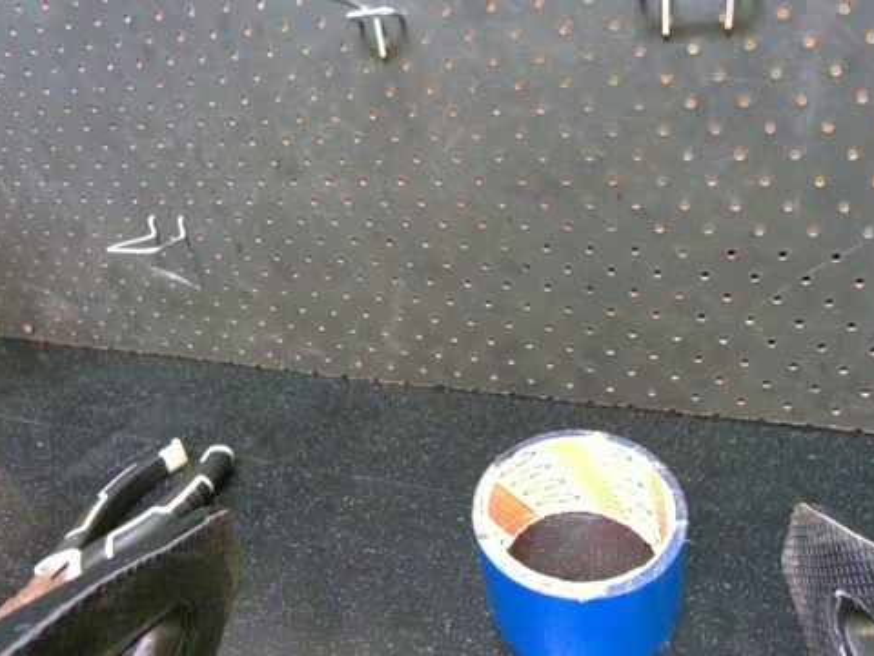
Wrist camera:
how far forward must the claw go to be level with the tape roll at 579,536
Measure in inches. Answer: 5.5
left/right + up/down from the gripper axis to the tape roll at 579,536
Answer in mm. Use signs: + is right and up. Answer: [31, -155]
